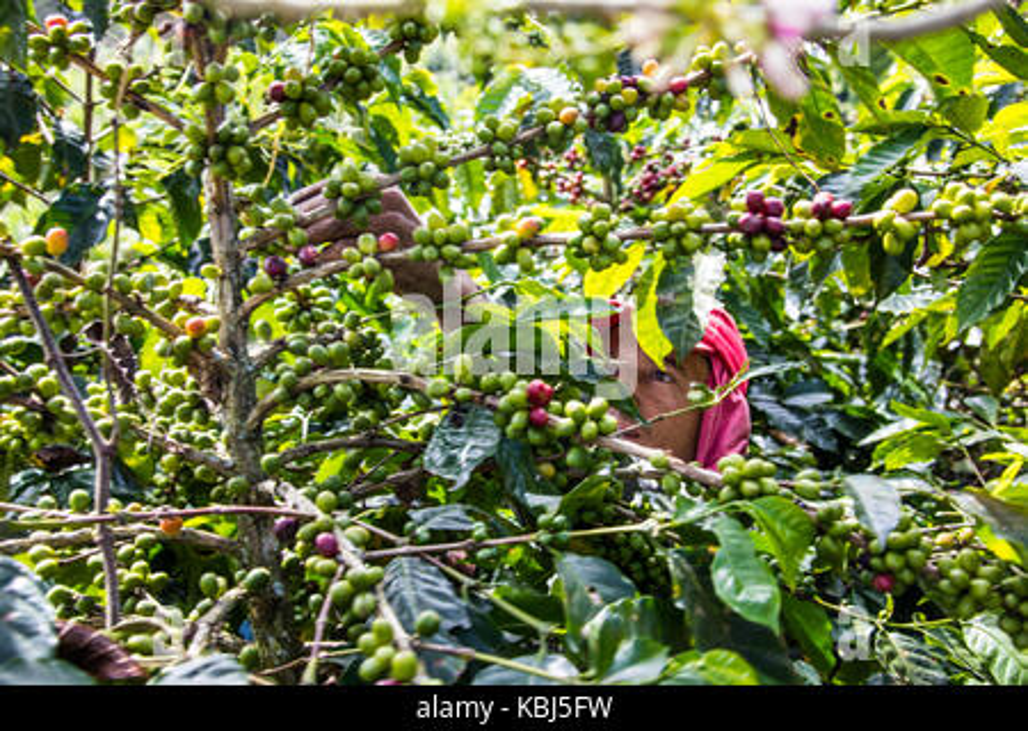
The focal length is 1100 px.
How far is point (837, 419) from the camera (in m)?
1.692
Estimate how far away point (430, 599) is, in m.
0.829
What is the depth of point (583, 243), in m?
0.975
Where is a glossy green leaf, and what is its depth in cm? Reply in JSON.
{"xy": [743, 576], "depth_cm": 78.4}
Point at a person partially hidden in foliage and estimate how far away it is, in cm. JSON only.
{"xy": [647, 380], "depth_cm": 147.2}
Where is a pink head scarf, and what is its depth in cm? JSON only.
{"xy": [723, 368], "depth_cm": 144.7}
